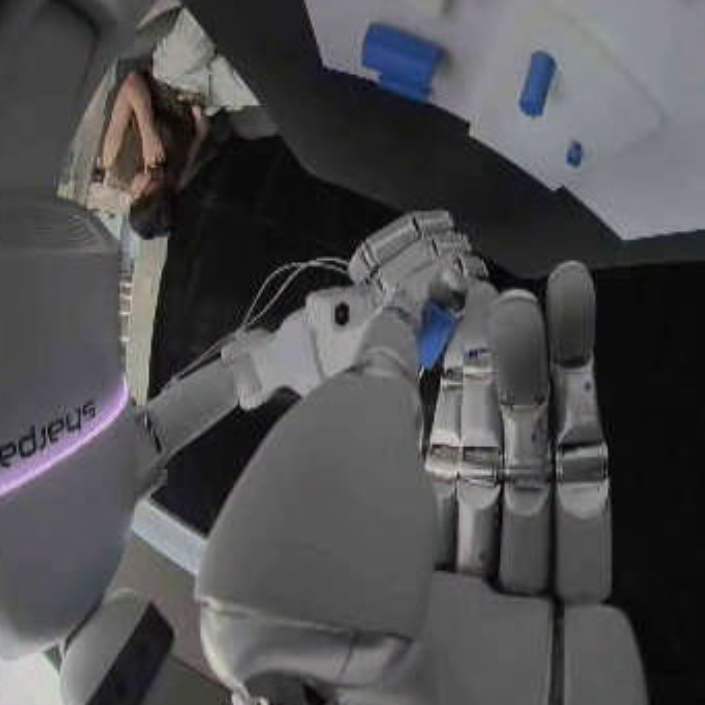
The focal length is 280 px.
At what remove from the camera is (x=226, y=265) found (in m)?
1.260

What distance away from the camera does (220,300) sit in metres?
1.249

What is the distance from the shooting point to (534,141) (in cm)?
19.0

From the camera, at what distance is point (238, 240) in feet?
4.107

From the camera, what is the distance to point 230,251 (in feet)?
4.133

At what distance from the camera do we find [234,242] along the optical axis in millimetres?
1257
